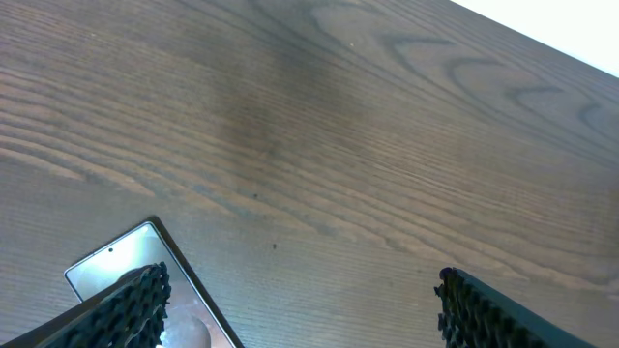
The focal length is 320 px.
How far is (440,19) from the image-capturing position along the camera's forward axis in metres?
0.428

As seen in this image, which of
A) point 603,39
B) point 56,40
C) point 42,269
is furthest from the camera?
point 603,39

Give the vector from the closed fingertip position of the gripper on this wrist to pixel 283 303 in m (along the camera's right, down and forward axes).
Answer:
(-0.027, 0.093, 0.214)

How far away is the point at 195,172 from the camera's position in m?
0.304

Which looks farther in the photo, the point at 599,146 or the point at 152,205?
the point at 599,146

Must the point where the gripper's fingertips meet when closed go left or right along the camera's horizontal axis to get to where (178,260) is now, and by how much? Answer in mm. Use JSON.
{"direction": "left", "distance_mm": 119}

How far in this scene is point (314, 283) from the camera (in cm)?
32.1

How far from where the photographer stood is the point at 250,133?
12.84 inches

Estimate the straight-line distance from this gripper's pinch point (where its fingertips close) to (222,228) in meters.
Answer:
0.226

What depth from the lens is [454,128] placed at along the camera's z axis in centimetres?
40.6

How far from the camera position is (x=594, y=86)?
503mm

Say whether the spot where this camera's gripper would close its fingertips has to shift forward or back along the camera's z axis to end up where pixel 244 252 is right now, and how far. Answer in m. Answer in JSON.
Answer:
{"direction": "forward", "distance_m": 0.211}

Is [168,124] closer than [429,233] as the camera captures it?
Yes

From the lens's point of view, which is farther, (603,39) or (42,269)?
(603,39)

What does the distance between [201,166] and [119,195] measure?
0.076 meters

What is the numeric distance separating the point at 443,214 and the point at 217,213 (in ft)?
0.861

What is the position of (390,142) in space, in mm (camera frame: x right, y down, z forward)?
(93, -38, 374)

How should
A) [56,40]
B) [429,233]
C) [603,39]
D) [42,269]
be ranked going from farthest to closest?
[603,39]
[429,233]
[56,40]
[42,269]

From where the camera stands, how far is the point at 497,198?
40.8cm

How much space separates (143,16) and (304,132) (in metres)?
0.199

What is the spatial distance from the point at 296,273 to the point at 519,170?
337 mm

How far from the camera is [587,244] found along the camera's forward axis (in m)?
0.444

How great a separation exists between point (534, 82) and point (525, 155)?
0.387 ft

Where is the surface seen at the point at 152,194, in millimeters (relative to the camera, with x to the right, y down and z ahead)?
(-148, 19, 290)

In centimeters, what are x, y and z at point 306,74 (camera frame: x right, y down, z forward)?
(-0.7, -11.3, 35.5)

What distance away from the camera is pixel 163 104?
0.306 m

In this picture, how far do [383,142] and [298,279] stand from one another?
18.2 centimetres
